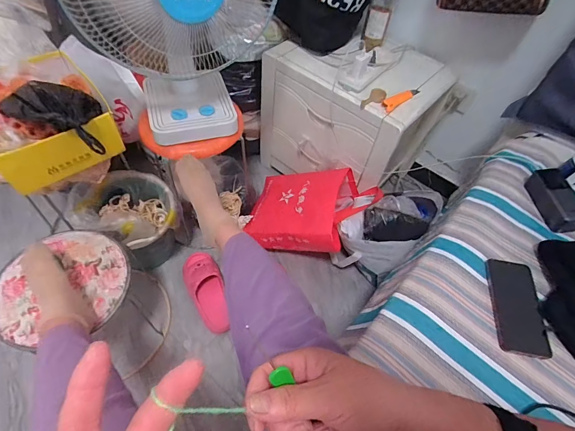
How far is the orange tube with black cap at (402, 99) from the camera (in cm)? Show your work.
Opposite edges: (385, 111), (418, 89)
Actual size across the view: about 11.6 cm
Apparent size = sqrt((418 - 385)^2 + (111 - 89)^2) = 40 px
Focal length: about 340 px
Depth = focal length * actual size / apparent size = 340 * 11.6 / 40 = 98.6 cm
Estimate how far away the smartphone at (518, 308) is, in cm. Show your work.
Opposite edges: (506, 261), (527, 356)
Actual size across the view: about 17.0 cm
Apparent size = sqrt((527 - 506)^2 + (356 - 261)^2) = 97 px
Depth = focal length * actual size / apparent size = 340 * 17.0 / 97 = 59.6 cm
